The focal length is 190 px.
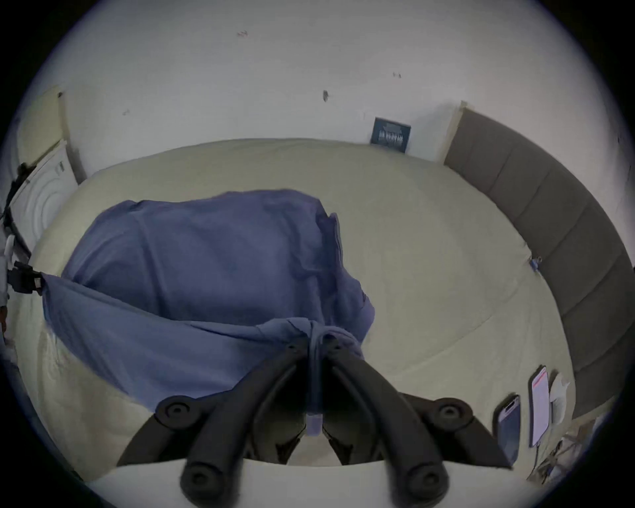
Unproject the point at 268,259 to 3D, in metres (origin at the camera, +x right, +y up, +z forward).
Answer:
(-0.058, -0.006, 0.216)

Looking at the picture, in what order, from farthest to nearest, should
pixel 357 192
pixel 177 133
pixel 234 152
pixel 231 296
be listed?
pixel 177 133 > pixel 234 152 > pixel 357 192 > pixel 231 296

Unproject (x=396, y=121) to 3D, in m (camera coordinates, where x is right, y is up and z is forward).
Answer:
(0.338, 0.571, 0.632)

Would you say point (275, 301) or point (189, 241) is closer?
point (275, 301)

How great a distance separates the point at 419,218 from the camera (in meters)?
0.338

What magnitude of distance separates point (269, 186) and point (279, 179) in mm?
38

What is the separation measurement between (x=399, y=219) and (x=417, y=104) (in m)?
0.679

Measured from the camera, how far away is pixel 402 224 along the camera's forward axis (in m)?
0.319

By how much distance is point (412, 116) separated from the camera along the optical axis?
606mm

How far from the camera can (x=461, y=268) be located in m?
0.260

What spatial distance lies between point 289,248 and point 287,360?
0.159m

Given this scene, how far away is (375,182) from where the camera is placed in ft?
1.385

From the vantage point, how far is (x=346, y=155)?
52.8 centimetres

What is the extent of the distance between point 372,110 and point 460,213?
1.824ft

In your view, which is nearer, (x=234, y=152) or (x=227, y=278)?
(x=227, y=278)

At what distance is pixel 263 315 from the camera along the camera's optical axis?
17.8 cm

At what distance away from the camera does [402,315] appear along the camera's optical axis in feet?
0.676

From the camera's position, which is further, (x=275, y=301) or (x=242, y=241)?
(x=242, y=241)

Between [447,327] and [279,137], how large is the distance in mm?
815

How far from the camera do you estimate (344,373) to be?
6.7 cm

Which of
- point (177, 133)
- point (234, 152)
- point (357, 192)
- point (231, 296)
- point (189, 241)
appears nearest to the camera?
point (231, 296)

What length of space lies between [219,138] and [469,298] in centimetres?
95.1

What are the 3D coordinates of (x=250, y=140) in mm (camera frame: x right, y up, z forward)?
(-255, 436, 603)
